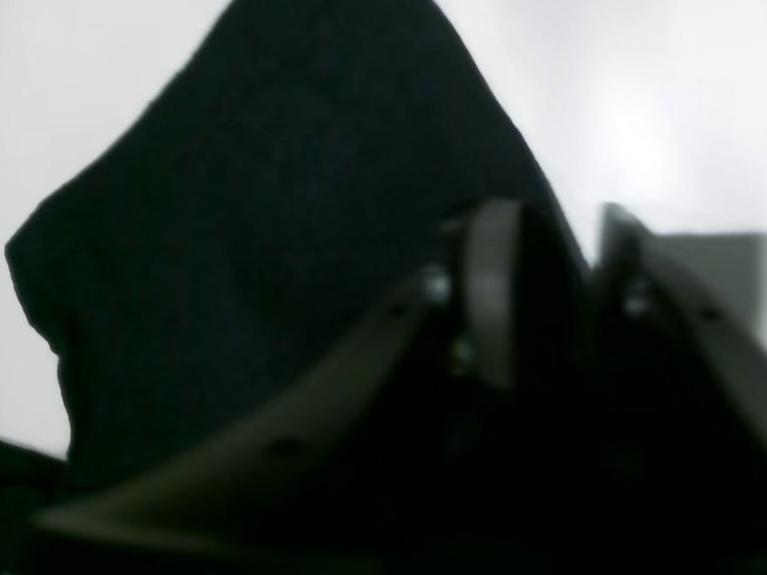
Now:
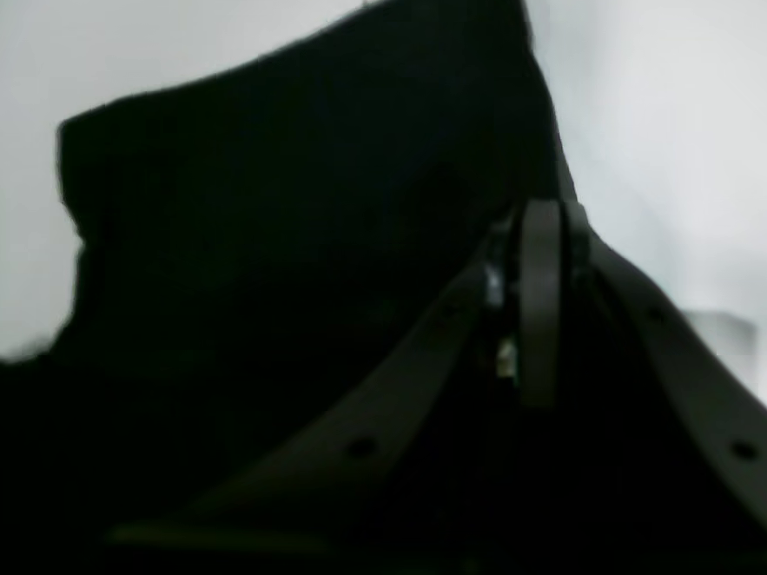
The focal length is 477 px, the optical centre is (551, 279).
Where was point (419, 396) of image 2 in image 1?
on the gripper
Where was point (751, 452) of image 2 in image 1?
on the gripper
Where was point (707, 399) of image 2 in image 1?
on the gripper
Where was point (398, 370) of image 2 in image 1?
on the gripper
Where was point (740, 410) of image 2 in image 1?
on the gripper
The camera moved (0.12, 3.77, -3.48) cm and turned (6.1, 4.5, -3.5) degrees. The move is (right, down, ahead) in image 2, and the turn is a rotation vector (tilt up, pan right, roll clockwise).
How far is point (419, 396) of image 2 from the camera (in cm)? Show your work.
Same point in image 1: it moves with the camera, so can't triangulate
Depth ~ 6.7 cm
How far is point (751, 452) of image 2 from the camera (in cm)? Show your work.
Same point in image 1: it moves with the camera, so can't triangulate
Depth ~ 5.8 cm
